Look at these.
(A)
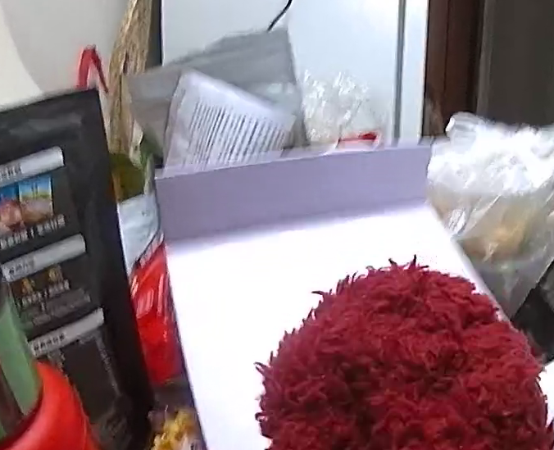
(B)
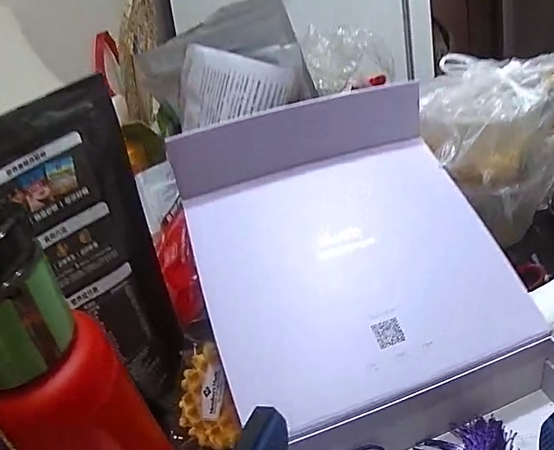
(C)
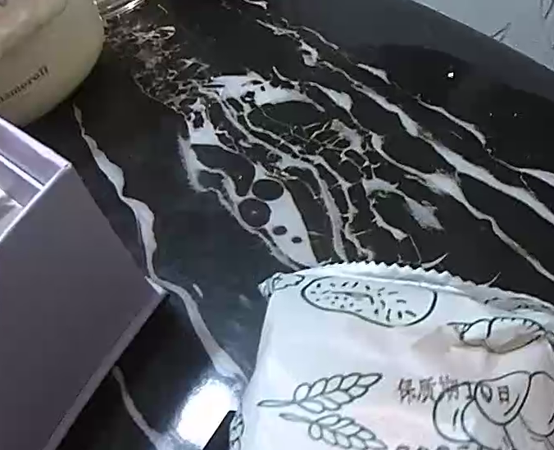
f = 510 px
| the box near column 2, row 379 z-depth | 4 in |
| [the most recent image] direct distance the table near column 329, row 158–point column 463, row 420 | 5 in |
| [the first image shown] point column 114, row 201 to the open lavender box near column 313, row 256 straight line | 6 in |
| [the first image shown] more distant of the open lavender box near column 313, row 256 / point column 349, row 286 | the open lavender box near column 313, row 256 |
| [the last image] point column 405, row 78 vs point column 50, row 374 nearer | point column 50, row 374 |
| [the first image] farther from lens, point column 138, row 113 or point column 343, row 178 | point column 138, row 113 |
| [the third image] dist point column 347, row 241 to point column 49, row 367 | 4 in |
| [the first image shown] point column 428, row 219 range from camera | 16 in |
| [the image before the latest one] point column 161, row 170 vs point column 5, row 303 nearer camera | point column 5, row 303 |
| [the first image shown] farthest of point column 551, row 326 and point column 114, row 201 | point column 551, row 326 |
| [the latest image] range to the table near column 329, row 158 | 7 in |
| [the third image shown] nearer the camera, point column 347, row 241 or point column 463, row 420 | point column 463, row 420 |
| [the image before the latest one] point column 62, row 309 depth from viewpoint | 10 in |
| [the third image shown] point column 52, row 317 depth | 5 in |
